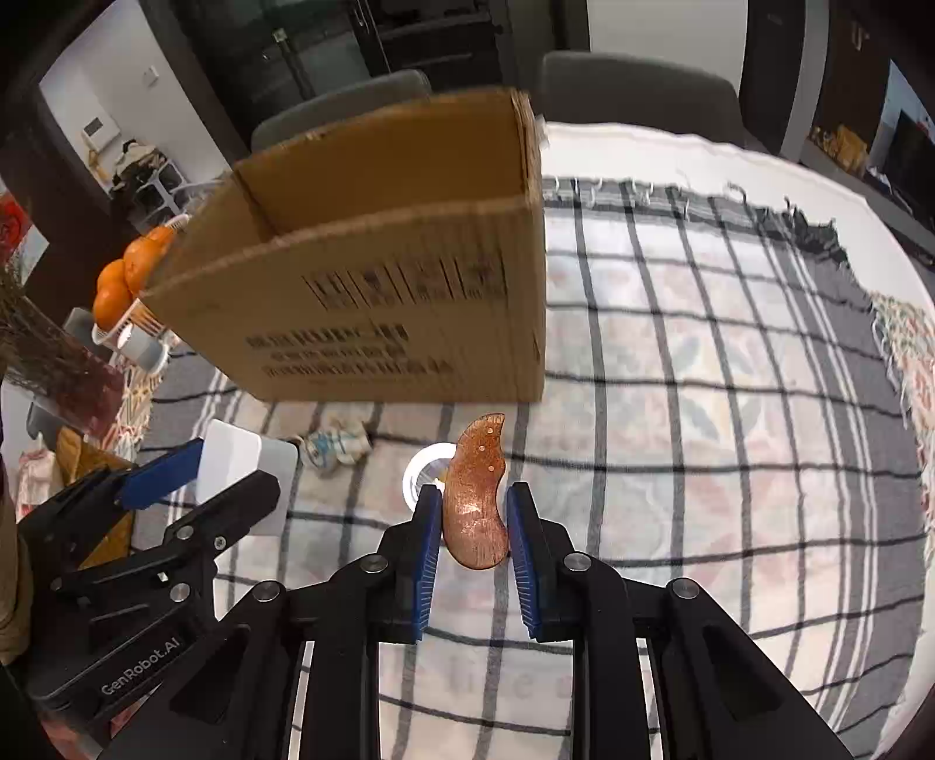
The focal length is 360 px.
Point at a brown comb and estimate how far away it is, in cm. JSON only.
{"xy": [472, 526], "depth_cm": 11.3}
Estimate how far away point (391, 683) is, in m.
0.173
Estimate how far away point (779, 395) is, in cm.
20.2
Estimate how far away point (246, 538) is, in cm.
22.8
